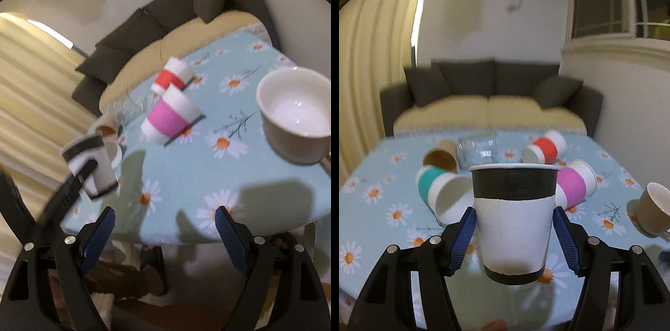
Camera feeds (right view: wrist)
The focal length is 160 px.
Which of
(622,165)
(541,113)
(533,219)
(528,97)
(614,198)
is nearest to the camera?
(533,219)

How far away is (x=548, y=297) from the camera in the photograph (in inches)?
5.08

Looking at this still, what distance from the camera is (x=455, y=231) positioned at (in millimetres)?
83

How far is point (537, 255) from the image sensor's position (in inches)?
3.83

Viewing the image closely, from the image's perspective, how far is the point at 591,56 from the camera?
0.784 metres

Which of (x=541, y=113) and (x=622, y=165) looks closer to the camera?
(x=622, y=165)

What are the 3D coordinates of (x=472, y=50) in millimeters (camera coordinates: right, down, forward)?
(-305, -1028, 1114)

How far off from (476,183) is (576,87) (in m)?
1.010

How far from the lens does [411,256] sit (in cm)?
6.5

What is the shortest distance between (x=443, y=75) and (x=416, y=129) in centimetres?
57.3

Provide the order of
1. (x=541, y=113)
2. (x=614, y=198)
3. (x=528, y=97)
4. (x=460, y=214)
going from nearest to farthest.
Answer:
(x=460, y=214) < (x=614, y=198) < (x=541, y=113) < (x=528, y=97)

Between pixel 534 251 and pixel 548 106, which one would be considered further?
pixel 548 106

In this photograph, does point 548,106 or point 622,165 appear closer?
point 622,165

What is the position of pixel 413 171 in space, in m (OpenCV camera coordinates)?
(-0.210, 0.011, 0.322)

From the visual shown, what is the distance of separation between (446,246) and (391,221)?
0.706ft

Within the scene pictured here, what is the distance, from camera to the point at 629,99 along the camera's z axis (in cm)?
55.6

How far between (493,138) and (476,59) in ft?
4.094

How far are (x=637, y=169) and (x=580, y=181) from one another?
1.981ft

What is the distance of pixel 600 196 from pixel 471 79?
119.7 cm

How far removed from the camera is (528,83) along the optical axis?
3.703 ft

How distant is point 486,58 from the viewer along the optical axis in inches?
46.08

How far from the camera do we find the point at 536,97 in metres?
1.033

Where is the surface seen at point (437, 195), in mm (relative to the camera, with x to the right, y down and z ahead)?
(-85, 37, 185)
